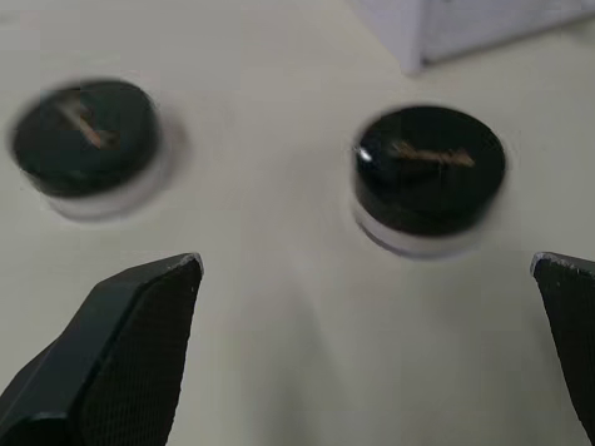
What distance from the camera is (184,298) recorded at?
0.298 feet

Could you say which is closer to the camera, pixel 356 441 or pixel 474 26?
pixel 356 441

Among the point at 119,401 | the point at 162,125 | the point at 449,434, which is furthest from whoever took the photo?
the point at 162,125

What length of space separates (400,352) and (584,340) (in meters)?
0.067

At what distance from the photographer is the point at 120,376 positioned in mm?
65

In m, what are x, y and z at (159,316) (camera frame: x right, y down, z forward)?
(-0.022, 0.014, 0.078)

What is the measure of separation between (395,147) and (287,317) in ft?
0.216

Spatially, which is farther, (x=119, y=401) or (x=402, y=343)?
(x=402, y=343)

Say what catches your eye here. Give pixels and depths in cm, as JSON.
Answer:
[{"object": "compacts", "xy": [430, 168], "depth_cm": 15.9}]

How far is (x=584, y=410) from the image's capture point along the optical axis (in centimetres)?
7.9

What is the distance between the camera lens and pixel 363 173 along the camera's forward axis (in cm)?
16.2

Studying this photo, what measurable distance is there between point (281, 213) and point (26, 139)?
94mm

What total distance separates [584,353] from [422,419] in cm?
5.9

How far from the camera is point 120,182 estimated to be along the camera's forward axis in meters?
0.179

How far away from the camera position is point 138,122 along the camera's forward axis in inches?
7.12

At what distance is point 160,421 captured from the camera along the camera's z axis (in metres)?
0.077

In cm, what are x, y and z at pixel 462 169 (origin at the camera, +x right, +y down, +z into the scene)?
(5.4, -1.8, 15.8)

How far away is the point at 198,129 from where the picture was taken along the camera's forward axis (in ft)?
0.677
